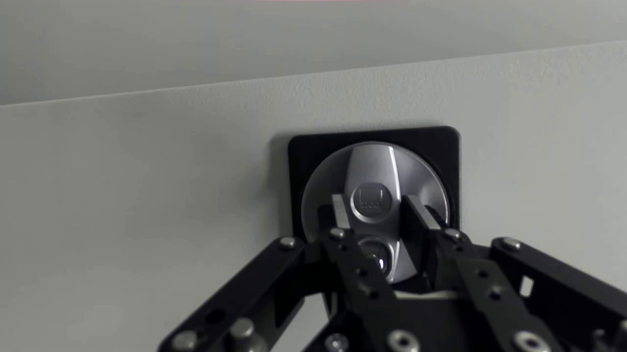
Query: Work out how far the point at column 149, row 32 is from the camera's viewpoint.
(A) 0.378 meters
(B) 0.252 meters
(C) 0.167 meters
(D) 0.568 meters
Result: (A) 0.378 meters
Query: Can you estimate how far the point at column 66, row 83 is from the point at column 193, row 80?
(A) 0.097 meters
(B) 0.057 meters
(C) 0.167 meters
Result: (C) 0.167 meters
Query: Distance, the point at column 156, row 16 to the point at column 521, row 20?
(A) 0.179 meters
(B) 0.042 meters
(C) 0.086 meters
(D) 0.370 meters
Result: (D) 0.370 meters
Query: What's the straight distance from the point at column 396, row 59 over to the point at column 149, row 32?
(A) 0.275 meters
(B) 0.581 meters
(C) 0.400 meters
(D) 0.189 meters
Result: (A) 0.275 meters
